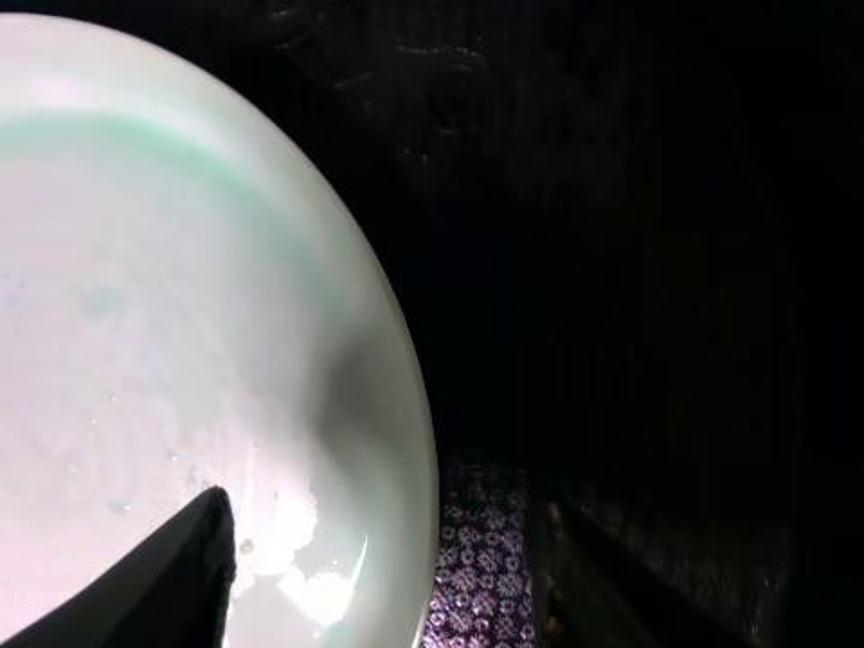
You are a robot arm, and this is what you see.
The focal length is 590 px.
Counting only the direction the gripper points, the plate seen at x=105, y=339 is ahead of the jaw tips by 37 mm.
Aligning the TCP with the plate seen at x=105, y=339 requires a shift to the left.
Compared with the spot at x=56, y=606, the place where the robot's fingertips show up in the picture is higher.
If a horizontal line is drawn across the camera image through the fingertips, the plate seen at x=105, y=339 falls above it.
